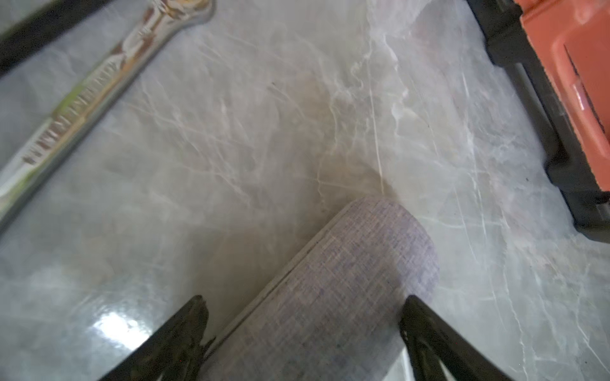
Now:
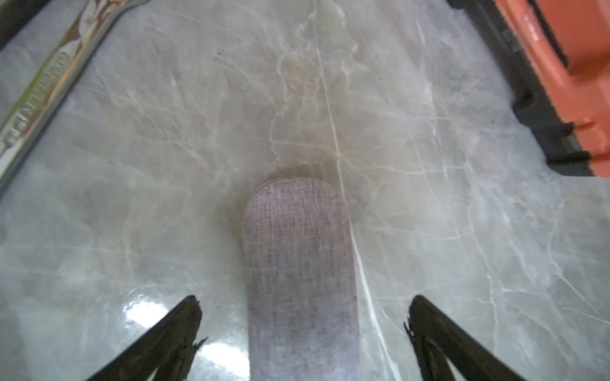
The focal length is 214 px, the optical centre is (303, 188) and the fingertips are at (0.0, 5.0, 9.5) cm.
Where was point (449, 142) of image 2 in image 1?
[488, 196]
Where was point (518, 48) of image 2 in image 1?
[562, 113]
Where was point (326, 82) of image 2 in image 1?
[376, 124]
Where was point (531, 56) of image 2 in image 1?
[574, 123]
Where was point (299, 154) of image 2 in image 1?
[345, 197]
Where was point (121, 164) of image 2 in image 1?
[156, 194]
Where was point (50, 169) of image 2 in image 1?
[73, 193]
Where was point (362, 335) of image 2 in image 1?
out of view
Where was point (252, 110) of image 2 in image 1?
[301, 146]
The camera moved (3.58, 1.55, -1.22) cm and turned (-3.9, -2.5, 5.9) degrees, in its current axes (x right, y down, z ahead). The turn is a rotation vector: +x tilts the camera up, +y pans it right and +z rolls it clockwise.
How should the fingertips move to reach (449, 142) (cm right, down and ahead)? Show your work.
In image 1: (488, 196)
Lens distortion: small
With the camera's turn undone = (488, 196) rotated by (3.9, 2.5, -5.9) degrees = (505, 161)
Shift in x = 505 − 449 = 56 px
Pixels from centre = 505 − 303 = 202 px
Depth = (focal length × move right − pixels from centre × move ahead) / shift = (214 × 3.58 − 202 × (-1.22)) / 56 = (766.12 − (-246.44)) / 56 = 1012.56 / 56 = 18.1 cm
Right of the camera ≈ 12.4 cm
Down from the camera ≈ -3.6 cm
From the fingertips = (right, down, depth) − fingertips = (12.4, -3.6, 18.1) − (0.0, 5.0, 9.5) = (12.4, -8.6, 8.6) cm
Between the fingers? no
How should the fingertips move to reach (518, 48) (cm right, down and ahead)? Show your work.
In image 1: (562, 113)
Lens distortion: small
With the camera's turn undone = (562, 113) rotated by (3.9, 2.5, -5.9) degrees = (585, 62)
Shift in x = 585 − 518 = 67 px
Pixels from centre = 585 − 303 = 282 px
Depth = (focal length × move right − pixels from centre × move ahead) / shift = (214 × 3.58 − 282 × (-1.22)) / 67 = (766.12 − (-344.04)) / 67 = 1110.16 / 67 = 16.6 cm
Right of the camera ≈ 16.8 cm
Down from the camera ≈ -10.2 cm
From the fingertips = (right, down, depth) − fingertips = (16.8, -10.2, 16.6) − (0.0, 5.0, 9.5) = (16.8, -15.2, 7.1) cm
Between the fingers? no
